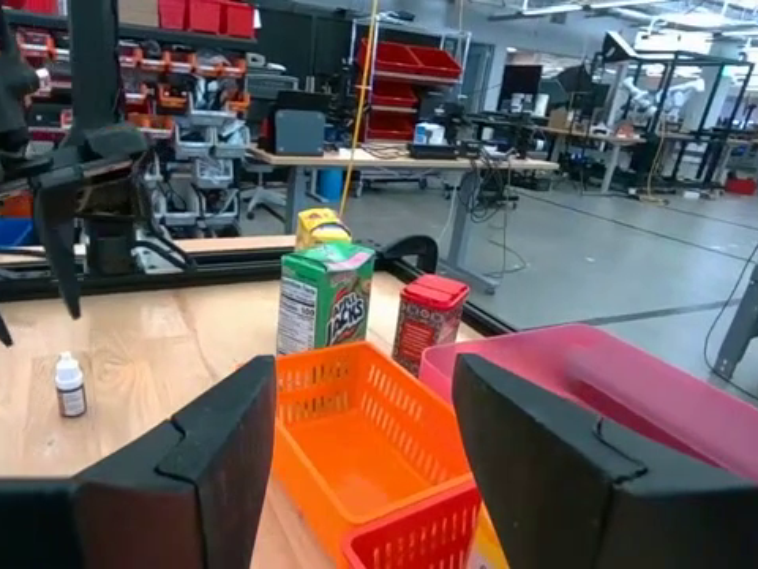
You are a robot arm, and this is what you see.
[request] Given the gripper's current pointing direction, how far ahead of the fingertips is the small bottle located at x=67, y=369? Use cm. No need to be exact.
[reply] about 23 cm
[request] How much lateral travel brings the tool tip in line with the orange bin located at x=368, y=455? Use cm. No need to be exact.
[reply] right 3 cm
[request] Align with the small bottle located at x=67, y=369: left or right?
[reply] left
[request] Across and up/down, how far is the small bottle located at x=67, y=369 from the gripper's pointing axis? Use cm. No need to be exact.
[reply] left 19 cm, then down 13 cm
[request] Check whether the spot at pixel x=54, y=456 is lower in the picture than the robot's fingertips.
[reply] yes
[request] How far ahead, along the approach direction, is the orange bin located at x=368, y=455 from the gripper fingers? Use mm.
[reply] about 199 mm
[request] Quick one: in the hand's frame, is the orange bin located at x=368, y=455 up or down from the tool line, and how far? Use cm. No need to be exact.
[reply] down 18 cm
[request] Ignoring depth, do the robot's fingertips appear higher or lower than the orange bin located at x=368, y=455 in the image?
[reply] higher
